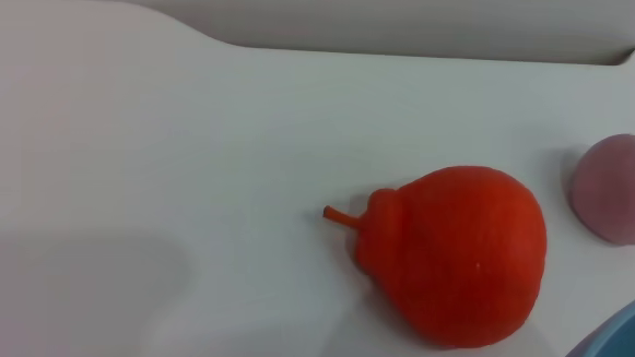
**Question:** To slide the pink fruit near (625, 195) away from the red pear-shaped toy fruit near (453, 242), which way do I push it, left or right, from the camera's view?
**Answer:** Right.

**Question:** If the red pear-shaped toy fruit near (453, 242) were pushed sideways until it fit snugly against the pink fruit near (625, 195), which way would it travel in the photo, left or right?
**Answer:** Right.

